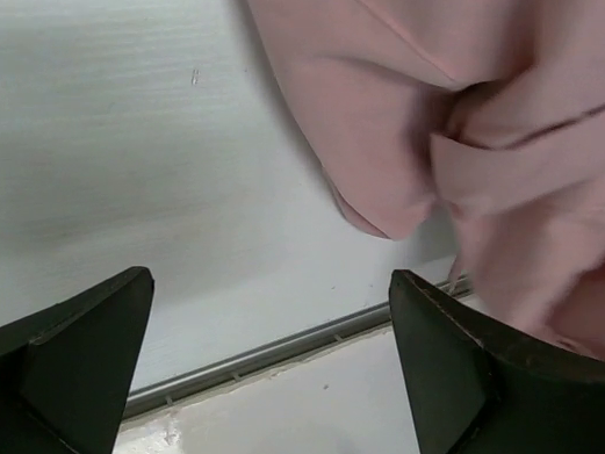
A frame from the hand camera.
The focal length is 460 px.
For this image, determine the depth of the point at (x=437, y=302). Answer in cm. Tell me briefly.
Answer:
About 11.1 cm.
Estimate how far from the lens the point at (x=381, y=408) is. Answer in cm. Answer in a sentence.
Answer:
It's roughly 48.2 cm from the lens.
Now determine: the point at (x=344, y=194) or the point at (x=231, y=71), which is farther from the camera? Answer in a sentence.
Answer:
The point at (x=344, y=194) is farther.
From where this photo was taken, how far away is the point at (x=553, y=338)? Answer in cm. Tell me briefly.
Answer:
29.1 cm.
